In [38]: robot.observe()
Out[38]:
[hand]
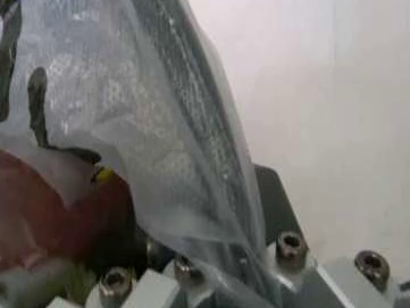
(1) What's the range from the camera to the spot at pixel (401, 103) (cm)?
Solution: 51.9
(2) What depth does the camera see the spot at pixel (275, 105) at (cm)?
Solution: 48.2
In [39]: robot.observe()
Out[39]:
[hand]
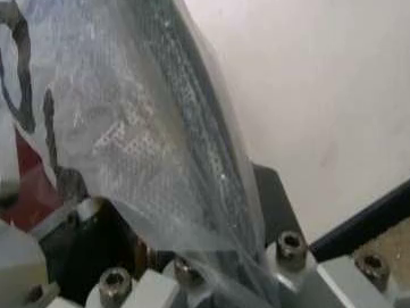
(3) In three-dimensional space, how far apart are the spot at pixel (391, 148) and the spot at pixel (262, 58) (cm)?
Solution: 25.1
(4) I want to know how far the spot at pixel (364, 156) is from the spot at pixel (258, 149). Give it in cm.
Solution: 17.7
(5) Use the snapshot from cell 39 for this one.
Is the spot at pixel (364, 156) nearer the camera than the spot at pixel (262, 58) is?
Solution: no
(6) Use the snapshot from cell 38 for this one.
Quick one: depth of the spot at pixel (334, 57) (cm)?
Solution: 48.1
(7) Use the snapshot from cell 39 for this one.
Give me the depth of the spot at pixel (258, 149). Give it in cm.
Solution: 53.8
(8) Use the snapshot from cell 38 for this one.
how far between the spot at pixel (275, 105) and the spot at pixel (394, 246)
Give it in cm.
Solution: 26.9
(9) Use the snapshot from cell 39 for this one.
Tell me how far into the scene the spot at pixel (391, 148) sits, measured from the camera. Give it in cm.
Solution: 59.8
